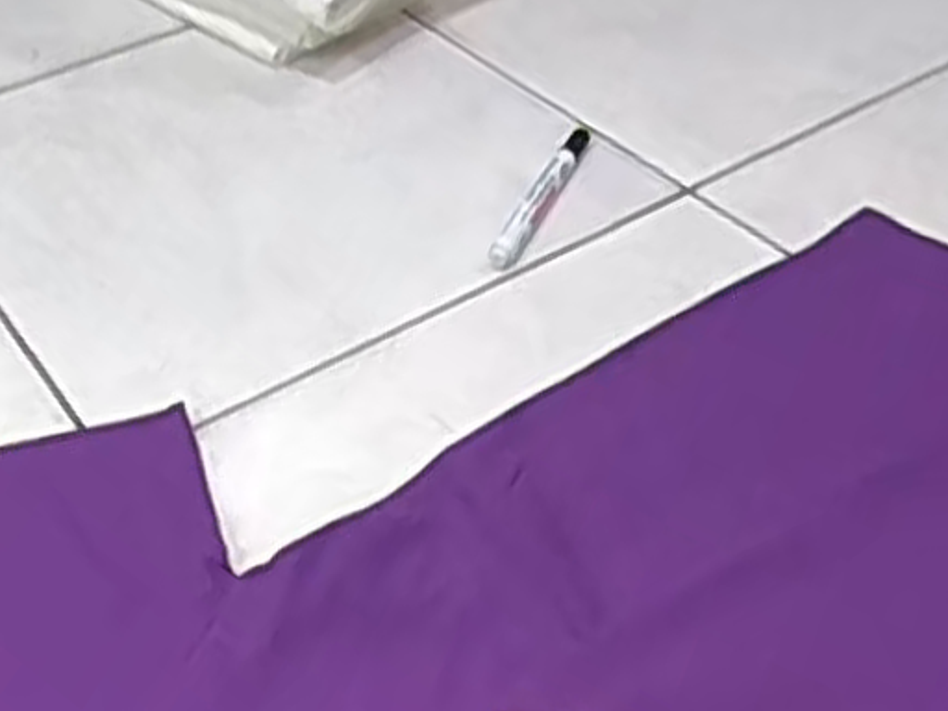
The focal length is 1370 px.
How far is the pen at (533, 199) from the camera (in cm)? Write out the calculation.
Opposite edges: (585, 128), (493, 269)
Physical size across the line of sight ≈ 10.3 cm
Apparent size = √((585 − 493)² + (269 − 128)²) = 168 px
Depth = focal length × physical size / apparent size = 1370 × 10.3 / 168 = 84.0 cm
